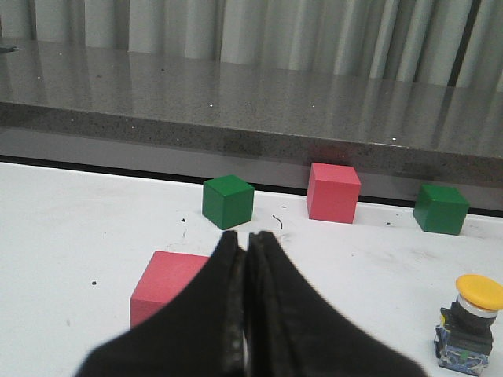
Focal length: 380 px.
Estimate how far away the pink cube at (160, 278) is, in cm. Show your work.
Physical size ≈ 6.3 cm
Edges: (129, 314), (184, 253)
Apparent size = √((184 − 129)² + (314 − 253)²) = 82 px
Depth = focal length × physical size / apparent size = 380 × 6.3 / 82 = 29.2 cm
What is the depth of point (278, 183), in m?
0.591
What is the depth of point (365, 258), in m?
0.452
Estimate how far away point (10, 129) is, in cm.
58.6
